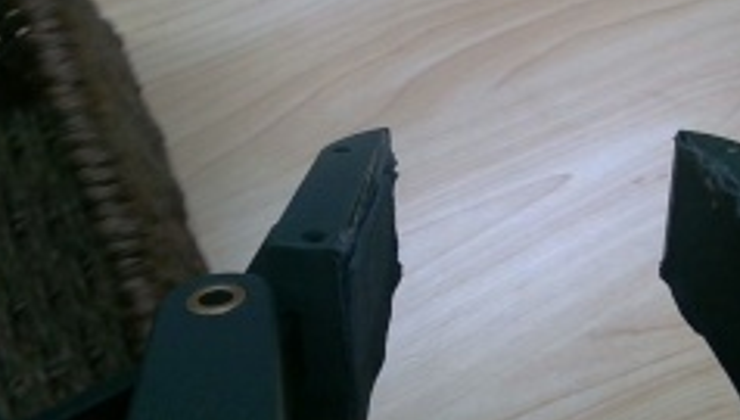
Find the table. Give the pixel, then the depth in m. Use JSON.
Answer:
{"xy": [555, 35], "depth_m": 0.283}

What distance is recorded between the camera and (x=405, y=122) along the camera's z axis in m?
0.27

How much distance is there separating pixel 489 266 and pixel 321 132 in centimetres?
8.2

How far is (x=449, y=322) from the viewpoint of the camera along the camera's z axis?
240 millimetres

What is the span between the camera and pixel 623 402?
0.756 ft

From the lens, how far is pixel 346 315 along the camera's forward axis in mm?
78

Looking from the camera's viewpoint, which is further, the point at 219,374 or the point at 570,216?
the point at 570,216

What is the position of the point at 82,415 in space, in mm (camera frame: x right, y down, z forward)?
(-28, 20, 72)

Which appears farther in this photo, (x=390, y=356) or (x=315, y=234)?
(x=390, y=356)

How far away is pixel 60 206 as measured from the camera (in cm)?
24.5

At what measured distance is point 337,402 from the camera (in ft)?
0.27

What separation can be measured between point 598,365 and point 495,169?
8.3 centimetres

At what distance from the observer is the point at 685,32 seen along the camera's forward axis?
28.5cm

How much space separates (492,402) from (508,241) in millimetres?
59

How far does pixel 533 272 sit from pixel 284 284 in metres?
0.18

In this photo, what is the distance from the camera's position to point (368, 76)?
27.5 centimetres

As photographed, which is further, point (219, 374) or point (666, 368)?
point (666, 368)

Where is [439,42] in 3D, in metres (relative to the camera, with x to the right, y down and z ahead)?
(0.030, -0.071, 0.281)
